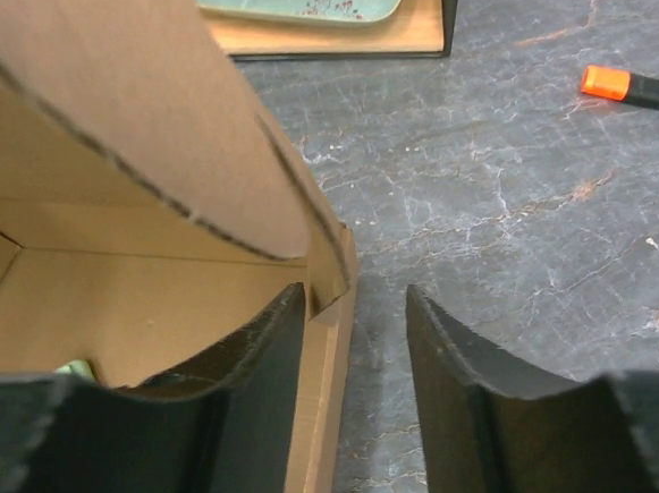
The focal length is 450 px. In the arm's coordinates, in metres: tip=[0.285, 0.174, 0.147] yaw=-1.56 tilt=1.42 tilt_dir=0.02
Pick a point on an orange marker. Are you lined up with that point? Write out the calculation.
Orange marker: pixel (621, 85)
Spot straight below the gripper: (374, 387)
Offset right in the image ≈ 0.205 m
Offset up in the image ≈ 0.226 m
Image right, in the arm's axes = (cos(yaw), sin(yaw)) = (cos(-1.56), sin(-1.56)) = (0.011, -1.000)
Image up, in the arm's axes = (-sin(yaw), cos(yaw)) = (1.000, 0.011)
Move = offset right × image right + offset up × image up = 0.205 × (0.011, -1.000) + 0.226 × (1.000, 0.011) = (0.228, -0.203) m
New position = tip + move = (0.285, 0.174) + (0.228, -0.203) = (0.513, -0.029) m
Length of the move = √(0.228² + (-0.203)²) = 0.305 m
Lined up (within 0.02 m)? 0.305 ≥ 0.02, so no
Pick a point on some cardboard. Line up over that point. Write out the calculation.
Cardboard: pixel (187, 255)
Spot straight below the gripper: (374, 387)
Offset right in the image ≈ -0.128 m
Offset up in the image ≈ 0.089 m
Image right, in the arm's axes = (cos(yaw), sin(yaw)) = (cos(-1.56), sin(-1.56)) = (0.011, -1.000)
Image up, in the arm's axes = (-sin(yaw), cos(yaw)) = (1.000, 0.011)
Move = offset right × image right + offset up × image up = -0.128 × (0.011, -1.000) + 0.089 × (1.000, 0.011) = (0.088, 0.129) m
New position = tip + move = (0.285, 0.174) + (0.088, 0.129) = (0.373, 0.303) m
Length of the move = √(0.088² + 0.129²) = 0.156 m
Lined up before the move (within 0.02 m)? 0.156 ≥ 0.02, so no
